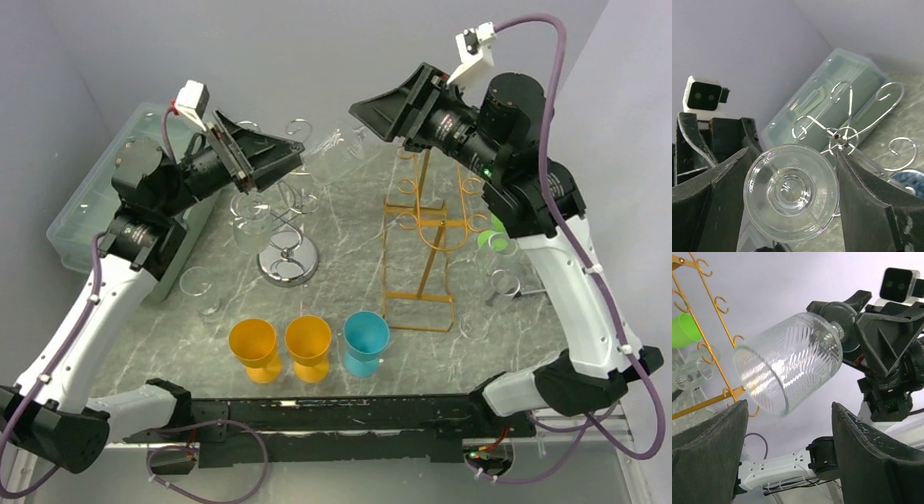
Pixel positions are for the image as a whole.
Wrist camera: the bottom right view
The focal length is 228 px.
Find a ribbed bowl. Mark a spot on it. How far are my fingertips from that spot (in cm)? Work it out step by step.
Where the fingertips would meet: at (789, 406), depth ≈ 14.9 cm
Ribbed bowl: at (792, 359), depth ≈ 15.7 cm
Ahead = object depth − fingertip depth = 15.7 − 14.9 = 0.8 cm
Right of the fingertips ≈ 0.2 cm
Down from the fingertips ≈ -3.1 cm
Distance = √(ahead² + right² + down²) = √(0.8² + 0.2² + (-3.1)²) = 3.2 cm
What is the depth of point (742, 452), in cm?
90.3
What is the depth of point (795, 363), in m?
0.16
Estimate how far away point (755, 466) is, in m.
0.59
